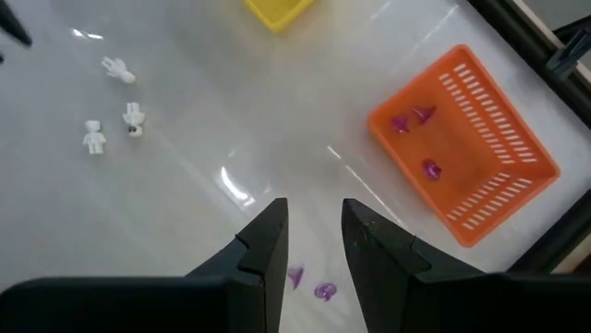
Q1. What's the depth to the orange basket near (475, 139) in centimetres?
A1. 32.2 cm

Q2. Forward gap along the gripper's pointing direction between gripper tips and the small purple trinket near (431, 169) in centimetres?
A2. 20.5 cm

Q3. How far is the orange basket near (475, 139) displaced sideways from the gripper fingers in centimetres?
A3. 18.6 cm right

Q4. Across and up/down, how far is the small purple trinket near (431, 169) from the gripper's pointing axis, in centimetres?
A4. 13.9 cm right, then 6.2 cm down

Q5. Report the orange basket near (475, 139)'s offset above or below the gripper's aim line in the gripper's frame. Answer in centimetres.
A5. 3.1 cm down

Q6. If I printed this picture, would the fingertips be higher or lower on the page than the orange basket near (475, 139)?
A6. lower

